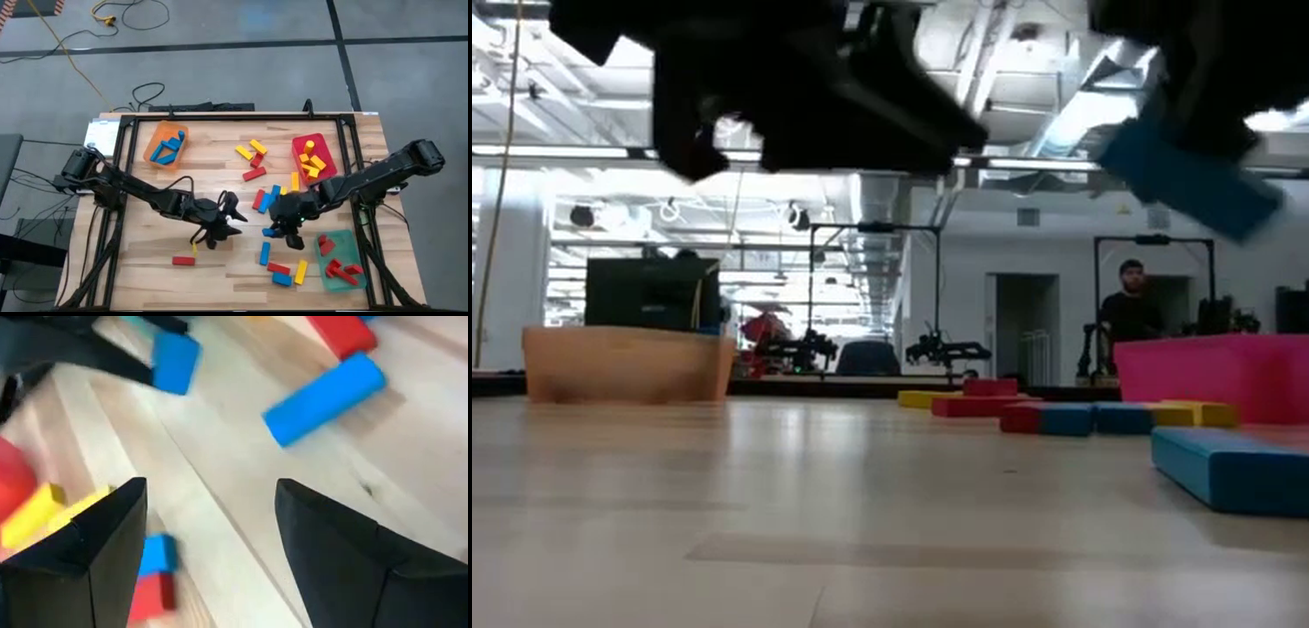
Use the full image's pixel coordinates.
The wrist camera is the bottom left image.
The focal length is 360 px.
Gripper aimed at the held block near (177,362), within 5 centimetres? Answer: yes
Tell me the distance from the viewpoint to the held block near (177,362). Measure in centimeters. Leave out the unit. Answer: 15.7
